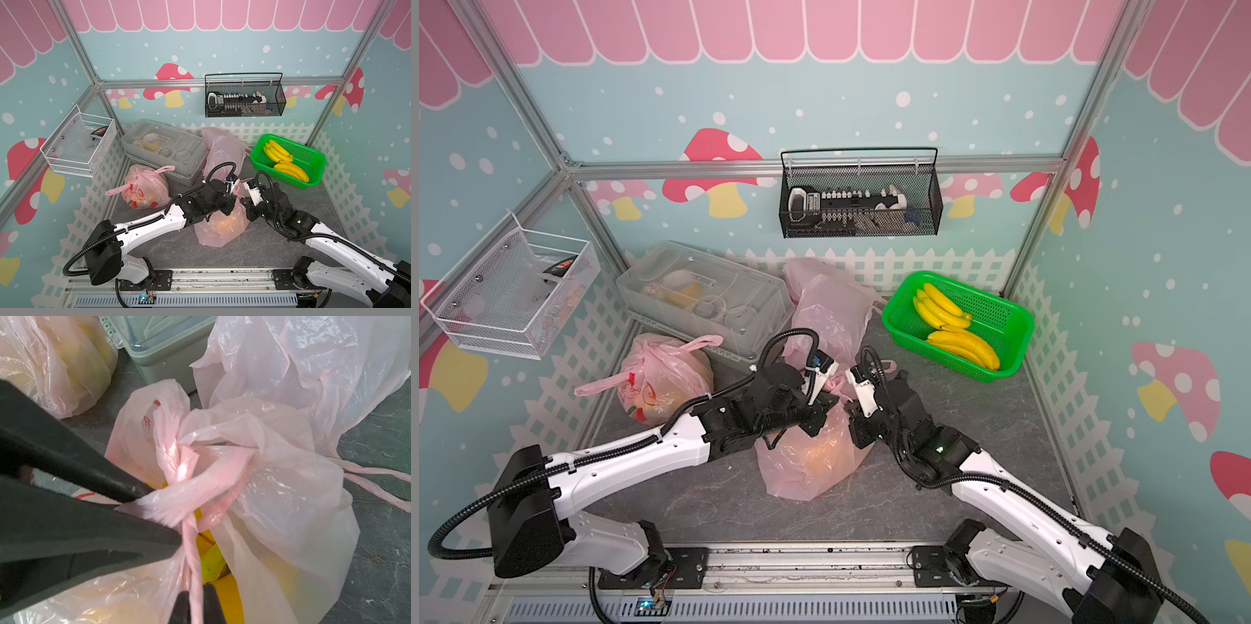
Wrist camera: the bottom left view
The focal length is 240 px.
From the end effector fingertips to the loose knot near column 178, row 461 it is 5.9 cm.
